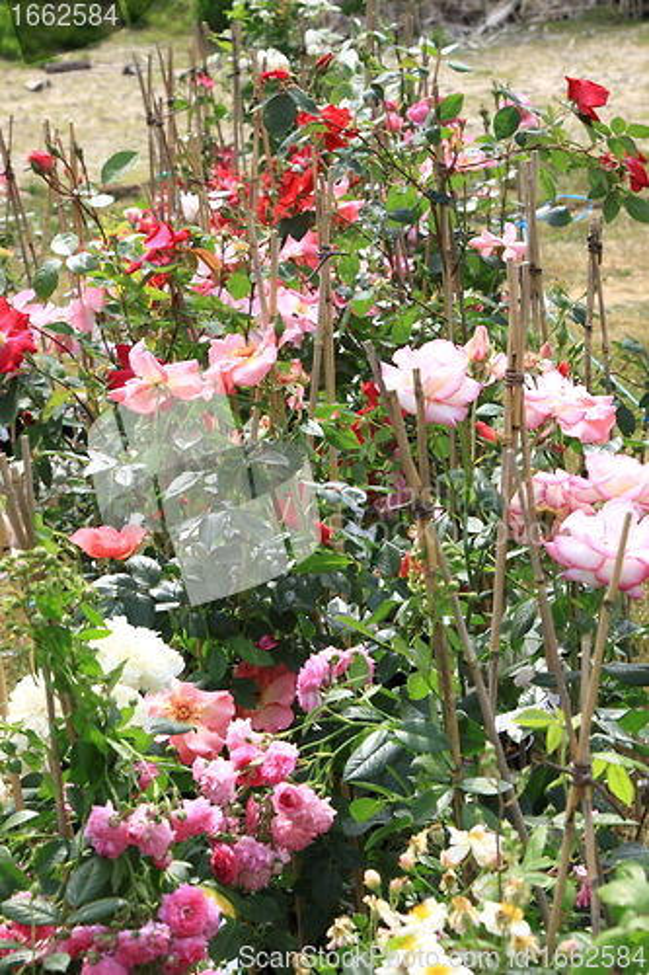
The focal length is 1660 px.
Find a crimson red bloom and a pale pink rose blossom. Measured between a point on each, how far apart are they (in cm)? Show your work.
Crimson red bloom: at (110, 541), depth ≈ 198.6 cm
Pale pink rose blossom: at (158, 383), depth ≈ 203.7 cm
Offset in the image plane ≈ 20.0 cm
Depth offset = 203.7 - 198.6 = 5.1 cm
Distance = √(offset in the image plane² + depth offset²) = √(20.0² + 5.1²) = 20.6 cm
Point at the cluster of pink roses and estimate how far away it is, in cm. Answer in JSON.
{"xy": [227, 812], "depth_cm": 175.7}
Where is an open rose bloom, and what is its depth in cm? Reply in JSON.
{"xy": [433, 381], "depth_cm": 178.7}
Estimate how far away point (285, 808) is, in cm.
172.0
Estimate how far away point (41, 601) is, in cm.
155.7
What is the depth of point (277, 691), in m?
2.06
